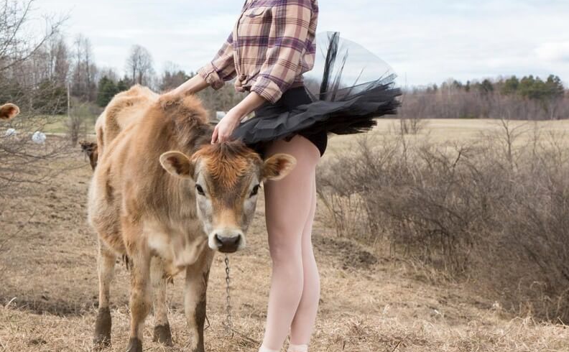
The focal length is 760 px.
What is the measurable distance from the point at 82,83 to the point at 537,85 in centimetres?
5168

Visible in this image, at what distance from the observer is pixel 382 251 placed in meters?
20.1

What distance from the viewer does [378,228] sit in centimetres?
2069

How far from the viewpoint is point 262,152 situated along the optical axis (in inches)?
171

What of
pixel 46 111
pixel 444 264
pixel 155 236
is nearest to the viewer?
pixel 155 236

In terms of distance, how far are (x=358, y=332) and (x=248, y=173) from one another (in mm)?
2506

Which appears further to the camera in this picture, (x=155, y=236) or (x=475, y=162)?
(x=475, y=162)

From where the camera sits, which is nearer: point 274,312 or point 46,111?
point 274,312

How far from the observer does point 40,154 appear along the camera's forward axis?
1101 centimetres

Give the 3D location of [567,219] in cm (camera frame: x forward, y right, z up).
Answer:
(1484, 535, -81)

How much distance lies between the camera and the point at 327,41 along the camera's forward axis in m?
4.58

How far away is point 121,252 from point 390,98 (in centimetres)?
250

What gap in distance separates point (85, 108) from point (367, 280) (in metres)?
8.98

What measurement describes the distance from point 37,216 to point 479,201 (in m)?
10.3

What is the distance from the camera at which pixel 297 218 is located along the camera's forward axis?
4.16 metres

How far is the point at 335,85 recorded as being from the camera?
4471mm

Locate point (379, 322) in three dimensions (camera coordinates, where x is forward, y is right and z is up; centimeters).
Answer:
(728, 89, -137)

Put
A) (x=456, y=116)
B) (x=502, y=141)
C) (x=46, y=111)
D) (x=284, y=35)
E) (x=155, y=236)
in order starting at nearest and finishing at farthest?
1. (x=284, y=35)
2. (x=155, y=236)
3. (x=46, y=111)
4. (x=502, y=141)
5. (x=456, y=116)

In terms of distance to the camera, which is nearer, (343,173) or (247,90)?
(247,90)

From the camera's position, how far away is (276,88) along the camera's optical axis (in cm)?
393

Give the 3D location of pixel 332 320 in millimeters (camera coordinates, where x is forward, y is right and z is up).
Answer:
(8148, 507, -1524)

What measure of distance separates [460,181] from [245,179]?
15531 millimetres

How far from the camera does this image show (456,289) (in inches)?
677
